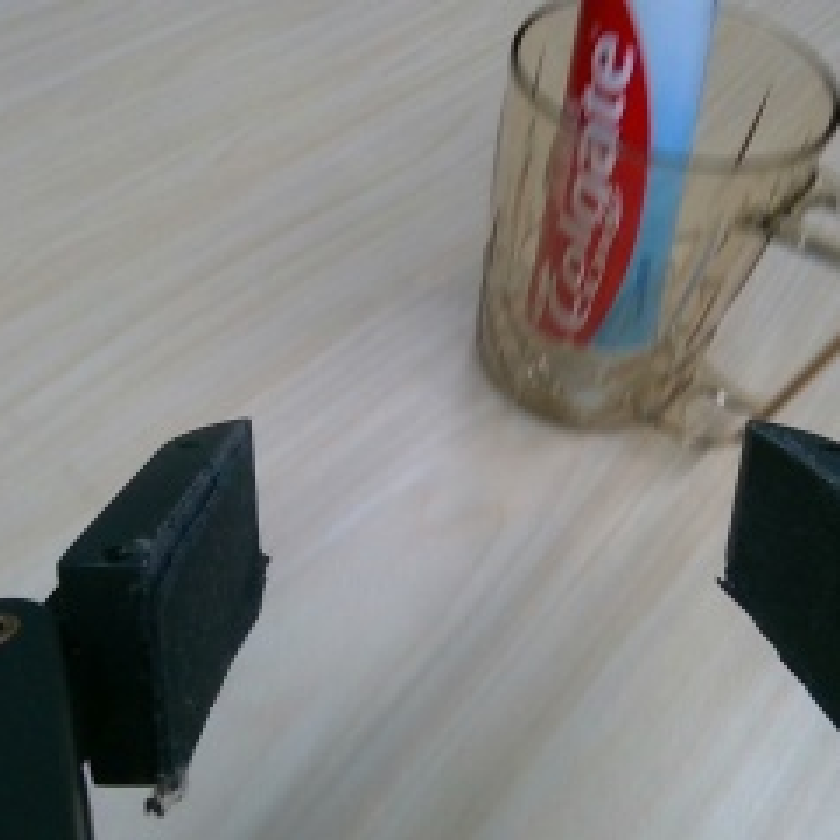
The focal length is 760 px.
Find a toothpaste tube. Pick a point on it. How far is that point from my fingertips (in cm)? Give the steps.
Where the fingertips would meet: at (495, 470), depth ≈ 11.4 cm
Toothpaste tube: at (635, 89), depth ≈ 17.8 cm
Ahead = object depth - fingertip depth = 17.8 - 11.4 = 6.4 cm
Right of the fingertips ≈ 3.8 cm
Down from the fingertips ≈ -8.5 cm
Distance = √(ahead² + right² + down²) = √(6.4² + 3.8² + (-8.5)²) = 11.3 cm
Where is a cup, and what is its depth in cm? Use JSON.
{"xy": [761, 197], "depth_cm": 16.7}
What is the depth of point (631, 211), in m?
0.17
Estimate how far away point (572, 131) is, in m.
0.17
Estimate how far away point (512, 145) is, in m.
0.18
